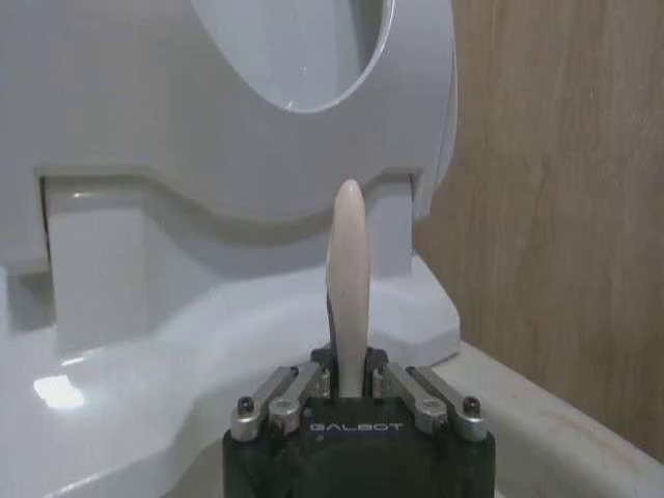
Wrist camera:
Operator: How much extra depth does point column 462, row 44 have over point column 635, row 433 in meters? A rough figure will do.
Robot: around 0.19m
Operator: Tell me how far into the scene point column 505, row 110 sits, measured from the camera. (in meters) A rough figure will do.
Robot: around 0.61m
Operator: How far apart are point column 462, row 44 and point column 635, row 433 in real space, point to point in meters? A rough figure will do.
Robot: around 0.57m
Operator: What's the camera's distance to point column 479, row 219 in meters? A rough figure will do.
Robot: around 0.66m
Operator: Compute the norm of the vector from point column 479, row 219 to point column 209, row 299. (in meters) A rough figure will do.
Robot: around 0.56m
Operator: how far between point column 498, row 272 and point column 194, row 248
(in meters) A rough figure will do.
Robot: around 0.57m
Operator: Checking: how far is point column 194, row 248 from my camera right now in meters? A rough figure will do.
Robot: around 0.24m
